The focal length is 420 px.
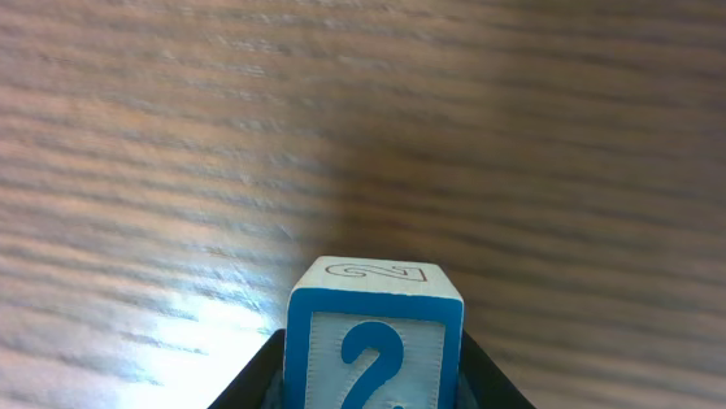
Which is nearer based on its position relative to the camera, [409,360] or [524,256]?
[409,360]

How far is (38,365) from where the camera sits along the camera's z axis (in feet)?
0.35

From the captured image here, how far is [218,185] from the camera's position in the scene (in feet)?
0.33

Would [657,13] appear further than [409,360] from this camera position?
Yes

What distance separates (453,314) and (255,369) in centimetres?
3.5

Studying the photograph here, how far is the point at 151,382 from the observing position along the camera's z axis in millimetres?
105

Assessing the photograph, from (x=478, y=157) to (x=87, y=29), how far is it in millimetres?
99

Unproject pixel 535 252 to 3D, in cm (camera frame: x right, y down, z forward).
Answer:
(4.1, 1.2, 10.1)

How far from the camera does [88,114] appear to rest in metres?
0.10

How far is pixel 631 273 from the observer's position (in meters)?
0.10

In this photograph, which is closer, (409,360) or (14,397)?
(409,360)

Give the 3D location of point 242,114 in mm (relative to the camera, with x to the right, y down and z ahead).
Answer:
(-29, -21, 101)

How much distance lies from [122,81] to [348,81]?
0.06 m

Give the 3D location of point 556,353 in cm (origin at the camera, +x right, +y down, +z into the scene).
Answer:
(4.7, 3.6, 10.2)

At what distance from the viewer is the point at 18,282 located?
104 millimetres

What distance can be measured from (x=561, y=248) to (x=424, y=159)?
0.129ft

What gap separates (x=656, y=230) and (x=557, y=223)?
0.077ft

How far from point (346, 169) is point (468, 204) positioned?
0.03 meters

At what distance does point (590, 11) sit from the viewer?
0.10 m

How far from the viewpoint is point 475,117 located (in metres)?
0.10

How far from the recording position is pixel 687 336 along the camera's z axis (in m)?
0.10
